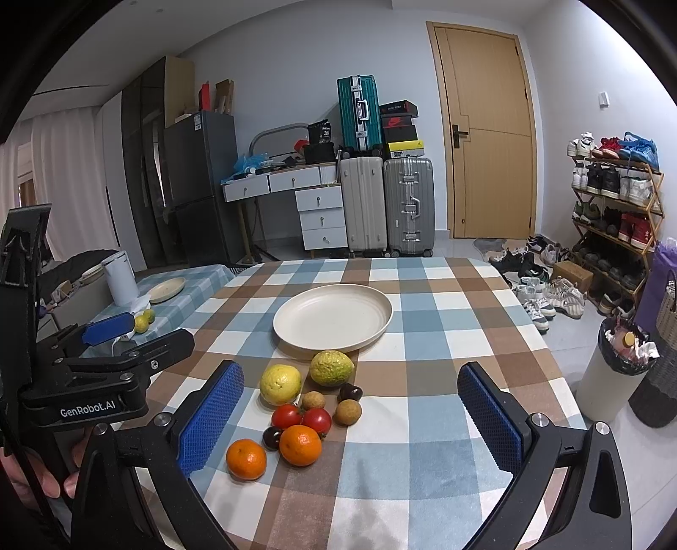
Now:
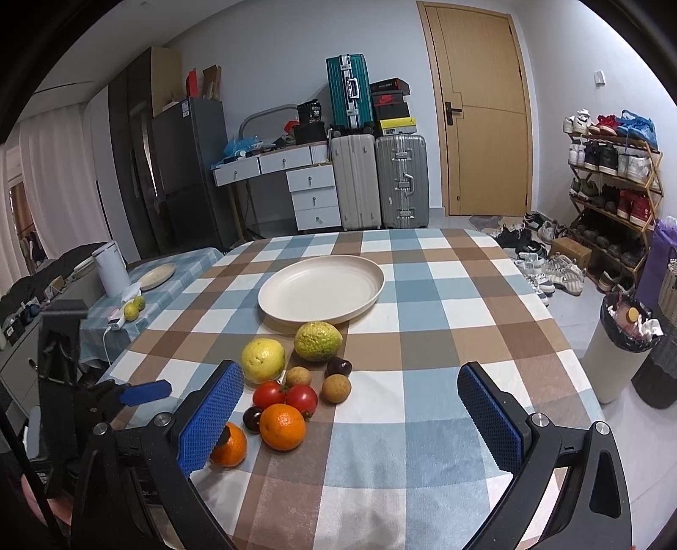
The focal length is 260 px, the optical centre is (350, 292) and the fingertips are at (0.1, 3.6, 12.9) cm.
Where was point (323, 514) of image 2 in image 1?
[335, 521]
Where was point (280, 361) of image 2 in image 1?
[297, 386]
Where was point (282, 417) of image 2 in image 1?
[302, 437]
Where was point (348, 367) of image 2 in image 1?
[359, 393]
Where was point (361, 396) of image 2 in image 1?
[370, 419]
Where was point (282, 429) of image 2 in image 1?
[302, 447]
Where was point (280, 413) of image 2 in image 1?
[300, 434]
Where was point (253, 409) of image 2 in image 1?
[272, 429]
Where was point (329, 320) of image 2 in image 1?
[342, 348]
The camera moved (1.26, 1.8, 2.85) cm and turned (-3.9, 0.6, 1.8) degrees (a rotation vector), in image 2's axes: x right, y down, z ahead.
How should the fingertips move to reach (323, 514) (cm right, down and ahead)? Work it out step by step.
Match in image 1: (335, 521)
Lens distortion: too large to triangulate
Estimated depth ≈ 14.3 cm
Right of the camera ≈ -2.1 cm
Down from the camera ≈ 16.8 cm
Offset = (right, down, depth) − fingertips = (-2.1, 16.8, 14.3) − (0.1, 3.6, 12.9) = (-2.2, 13.2, 1.4) cm
Between the fingers? no
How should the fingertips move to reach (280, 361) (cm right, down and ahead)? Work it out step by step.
Match in image 1: (297, 386)
Lens distortion: small
Without the rotation = (297, 386) rotated by (3.9, -0.6, -1.8) degrees = (298, 368)
Parallax in x = 298 − 280 = 18 px
Pixels from centre = 298 − 350 = -52 px
Depth = (focal length × move right − pixels from centre × move ahead) / parallax = (260 × 1.26 − (-52) × 2.85) / 18 = (327.6 − (-148.2)) / 18 = 475.8 / 18 = 26.4 cm
Right of the camera ≈ -7.5 cm
Down from the camera ≈ 7.4 cm
Offset = (right, down, depth) − fingertips = (-7.5, 7.4, 26.4) − (0.1, 3.6, 12.9) = (-7.6, 3.8, 13.5) cm
Between the fingers? no
